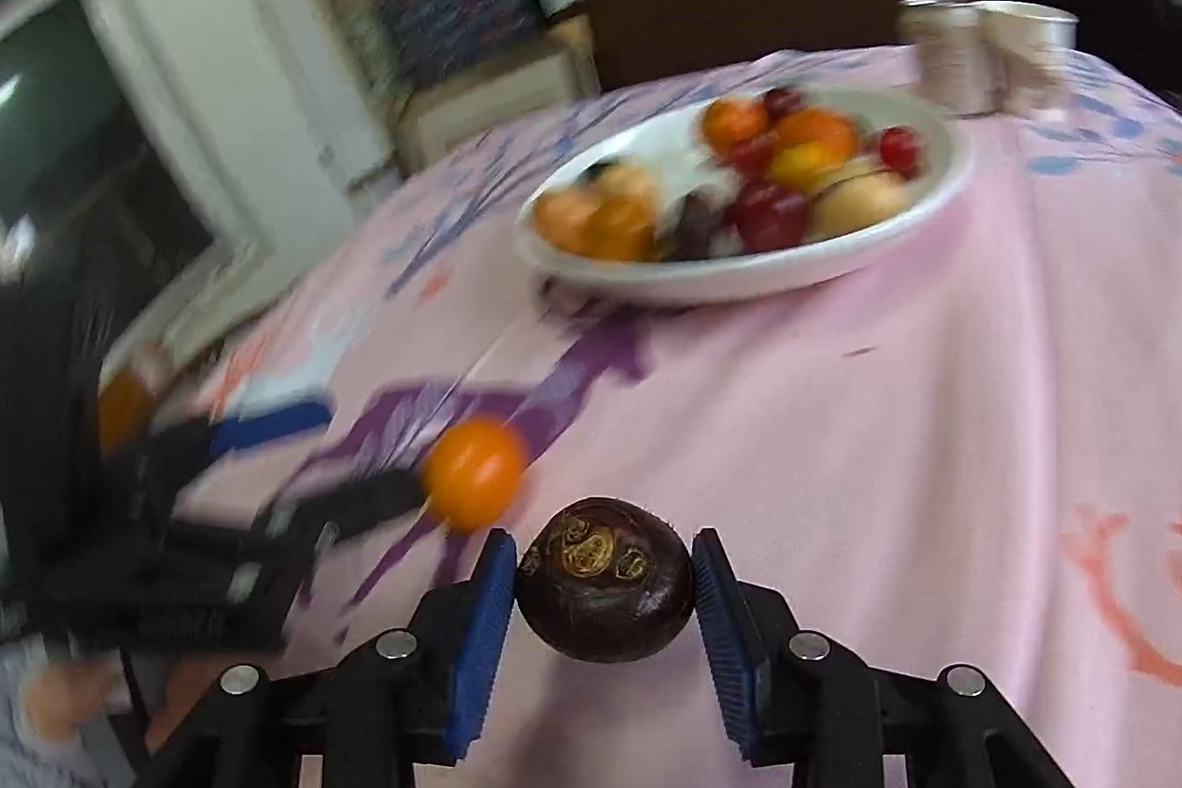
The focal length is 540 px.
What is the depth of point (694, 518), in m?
0.16
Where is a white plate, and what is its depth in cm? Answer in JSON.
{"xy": [668, 143], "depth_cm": 36.0}
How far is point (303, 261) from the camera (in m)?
1.27
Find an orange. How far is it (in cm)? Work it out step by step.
Pixel: (472, 472)
Opposite edges: (442, 520), (504, 423)
Apparent size = √((504 − 442)² + (520 − 423)²) = 115 px
True size ≈ 4.0 cm
Depth = focal length × true size ÷ apparent size = 540 × 4.0 ÷ 115 = 18.8 cm
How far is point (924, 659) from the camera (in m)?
0.10
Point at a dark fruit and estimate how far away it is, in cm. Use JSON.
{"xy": [604, 586], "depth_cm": 10.8}
